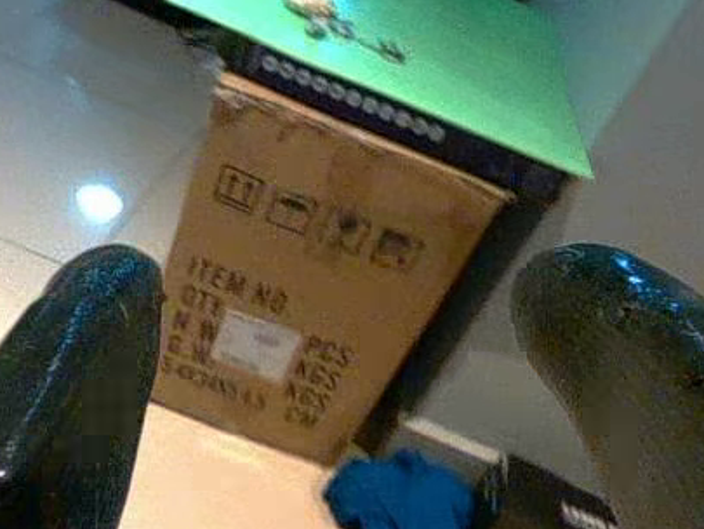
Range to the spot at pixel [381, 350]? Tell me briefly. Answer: Its depth is about 33.3 in.
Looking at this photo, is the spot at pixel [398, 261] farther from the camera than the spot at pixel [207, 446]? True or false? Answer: false
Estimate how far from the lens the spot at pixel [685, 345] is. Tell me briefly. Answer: Depth: 2.9 in.
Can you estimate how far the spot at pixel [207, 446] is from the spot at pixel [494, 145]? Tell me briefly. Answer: Just about 21.9 in.
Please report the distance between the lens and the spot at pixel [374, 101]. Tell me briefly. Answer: That's 26.7 in.
